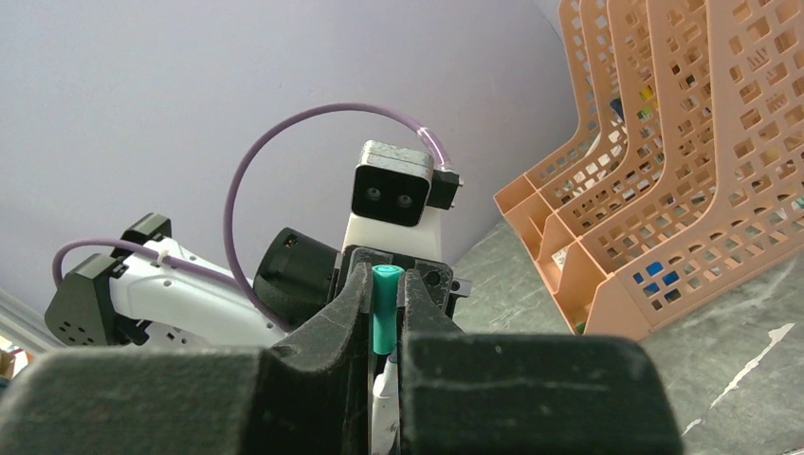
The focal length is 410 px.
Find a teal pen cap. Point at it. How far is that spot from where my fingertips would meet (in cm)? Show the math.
Where the fingertips would meet: pixel (393, 277), depth ≈ 14.9 cm
Teal pen cap: pixel (384, 314), depth ≈ 13.6 cm
Ahead = object depth − fingertip depth = 13.6 − 14.9 = -1.3 cm
Right of the fingertips ≈ -0.3 cm
Down from the fingertips ≈ 1.1 cm
Total distance = √(ahead² + right² + down²) = √((-1.3)² + (-0.3)² + 1.1²) = 1.7 cm
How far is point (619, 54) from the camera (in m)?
0.458
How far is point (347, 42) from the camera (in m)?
0.699
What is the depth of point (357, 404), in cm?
9.4
